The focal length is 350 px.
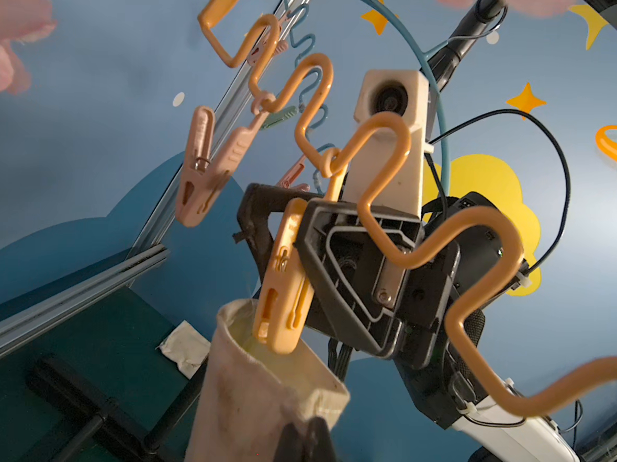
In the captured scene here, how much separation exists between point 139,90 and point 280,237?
0.393 metres

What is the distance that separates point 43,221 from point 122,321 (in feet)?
0.898

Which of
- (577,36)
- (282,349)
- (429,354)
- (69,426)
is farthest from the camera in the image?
(577,36)

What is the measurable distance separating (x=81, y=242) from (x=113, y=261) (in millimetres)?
142

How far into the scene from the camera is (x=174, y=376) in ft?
2.124

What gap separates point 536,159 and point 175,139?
0.659m

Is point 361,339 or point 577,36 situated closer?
point 361,339

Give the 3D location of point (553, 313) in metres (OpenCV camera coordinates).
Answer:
(0.484, 0.153, 0.704)

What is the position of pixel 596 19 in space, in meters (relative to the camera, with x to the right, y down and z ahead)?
(0.487, -0.337, 0.602)

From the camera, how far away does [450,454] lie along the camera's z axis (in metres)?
0.815

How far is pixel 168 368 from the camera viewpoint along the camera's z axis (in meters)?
0.649

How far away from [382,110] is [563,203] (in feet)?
2.106

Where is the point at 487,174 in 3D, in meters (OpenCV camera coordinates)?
(0.338, -0.100, 0.671)

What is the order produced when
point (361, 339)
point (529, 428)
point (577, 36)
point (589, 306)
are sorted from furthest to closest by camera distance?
point (589, 306), point (577, 36), point (529, 428), point (361, 339)

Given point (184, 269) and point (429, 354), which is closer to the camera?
point (429, 354)

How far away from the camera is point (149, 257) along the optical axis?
73.5 centimetres

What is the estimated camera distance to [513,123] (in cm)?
65.0

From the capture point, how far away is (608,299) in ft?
2.258

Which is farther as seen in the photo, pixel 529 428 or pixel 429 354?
pixel 529 428

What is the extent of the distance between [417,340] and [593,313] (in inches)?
28.63

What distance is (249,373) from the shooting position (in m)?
0.100

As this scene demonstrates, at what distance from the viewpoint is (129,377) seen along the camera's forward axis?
22.91 inches

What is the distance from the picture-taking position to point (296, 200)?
0.135 metres
